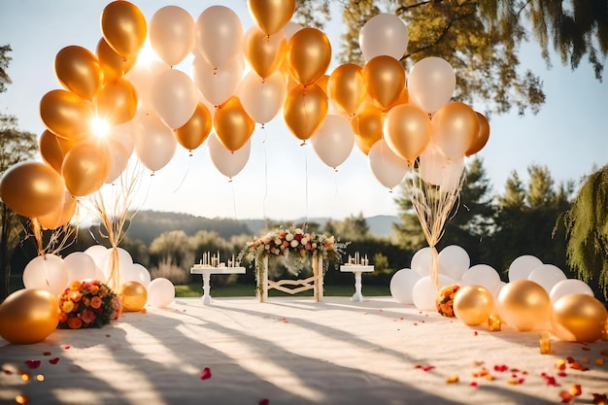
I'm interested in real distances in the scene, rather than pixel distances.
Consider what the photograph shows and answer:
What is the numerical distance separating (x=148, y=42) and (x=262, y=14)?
1594 millimetres

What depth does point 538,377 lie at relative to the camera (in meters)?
3.39

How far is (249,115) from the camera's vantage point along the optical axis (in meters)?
5.52

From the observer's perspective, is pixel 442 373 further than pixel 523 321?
No

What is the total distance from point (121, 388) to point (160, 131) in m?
3.32

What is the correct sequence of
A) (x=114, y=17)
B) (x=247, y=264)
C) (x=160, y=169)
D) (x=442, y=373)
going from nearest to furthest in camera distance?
(x=442, y=373)
(x=114, y=17)
(x=160, y=169)
(x=247, y=264)

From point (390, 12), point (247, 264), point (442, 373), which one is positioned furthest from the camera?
point (247, 264)

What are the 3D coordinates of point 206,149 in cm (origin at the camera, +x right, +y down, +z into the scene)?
(-123, -67, 625)

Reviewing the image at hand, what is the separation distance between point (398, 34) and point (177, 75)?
2.47 meters

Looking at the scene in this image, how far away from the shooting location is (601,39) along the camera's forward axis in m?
5.20

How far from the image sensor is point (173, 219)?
15.8 metres

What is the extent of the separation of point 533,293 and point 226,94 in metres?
3.73

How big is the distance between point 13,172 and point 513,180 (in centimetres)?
1452

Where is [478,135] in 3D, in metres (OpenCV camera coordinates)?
(2.04, -0.78, 5.80)

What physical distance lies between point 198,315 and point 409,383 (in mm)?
4229

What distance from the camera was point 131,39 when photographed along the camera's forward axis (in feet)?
16.0

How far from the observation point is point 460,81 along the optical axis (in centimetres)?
958

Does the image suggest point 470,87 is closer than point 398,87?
No

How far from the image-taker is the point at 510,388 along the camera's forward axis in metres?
3.12

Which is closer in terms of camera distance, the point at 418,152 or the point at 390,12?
the point at 418,152

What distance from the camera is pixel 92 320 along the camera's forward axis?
5.59 meters

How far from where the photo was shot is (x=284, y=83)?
18.0ft

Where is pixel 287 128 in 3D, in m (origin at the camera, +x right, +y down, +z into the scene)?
(-0.18, -0.81, 5.45)
